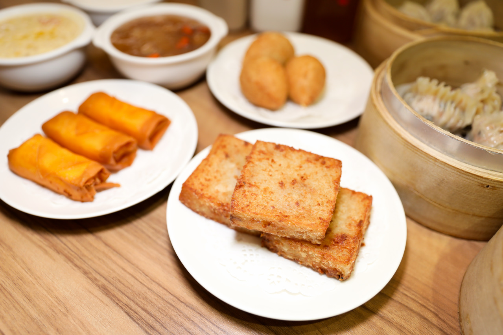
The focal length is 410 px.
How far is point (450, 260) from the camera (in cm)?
31.1
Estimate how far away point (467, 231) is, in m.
0.313
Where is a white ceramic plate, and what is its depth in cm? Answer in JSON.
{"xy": [281, 275], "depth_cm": 28.2}
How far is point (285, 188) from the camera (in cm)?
28.9
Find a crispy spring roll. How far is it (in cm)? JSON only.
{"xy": [58, 169], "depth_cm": 32.1}
